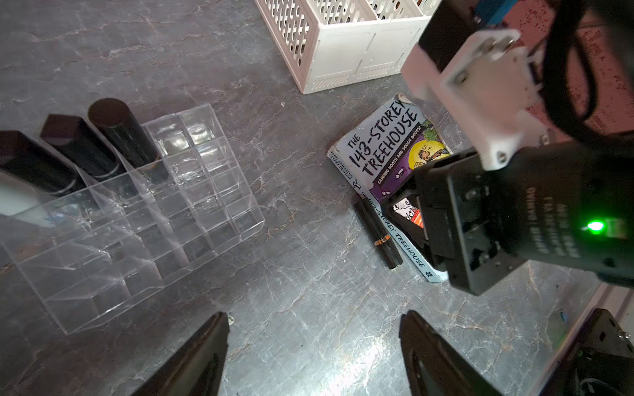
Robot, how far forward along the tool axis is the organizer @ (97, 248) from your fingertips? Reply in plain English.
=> 9.0 centimeters more.
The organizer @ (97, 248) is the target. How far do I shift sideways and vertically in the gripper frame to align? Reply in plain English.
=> Go 18.6 centimeters left and 3.6 centimeters down.
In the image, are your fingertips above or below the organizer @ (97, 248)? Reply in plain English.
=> In the image, the fingertips are below the organizer @ (97, 248).
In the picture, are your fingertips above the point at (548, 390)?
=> Yes.
